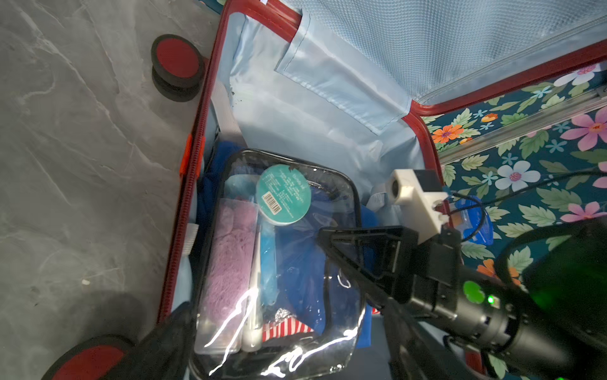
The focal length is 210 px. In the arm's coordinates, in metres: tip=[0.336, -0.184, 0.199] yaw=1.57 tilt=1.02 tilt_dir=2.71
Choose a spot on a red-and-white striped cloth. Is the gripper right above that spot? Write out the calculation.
Red-and-white striped cloth: pixel (275, 330)
Spot straight below the gripper: (223, 306)
Gap right in the image ≈ 0.043 m
Gap up in the image ≈ -0.018 m
Image right, in the arm's axes = (cos(yaw), sin(yaw)) = (cos(1.57), sin(1.57)) = (0.001, 1.000)
Image up, in the arm's axes = (-sin(yaw), cos(yaw)) = (-1.000, 0.001)
Move = gap right · image right + gap up · image up = 0.043 · (0.001, 1.000) + (-0.018) · (-1.000, 0.001) = (0.018, 0.043) m
Goal = tip + move = (0.336, -0.184) + (0.018, 0.043) = (0.354, -0.141) m
Distance to move = √(0.018² + 0.043²) = 0.047 m
Lined up (within 0.02 m)? 0.047 ≥ 0.02, so no
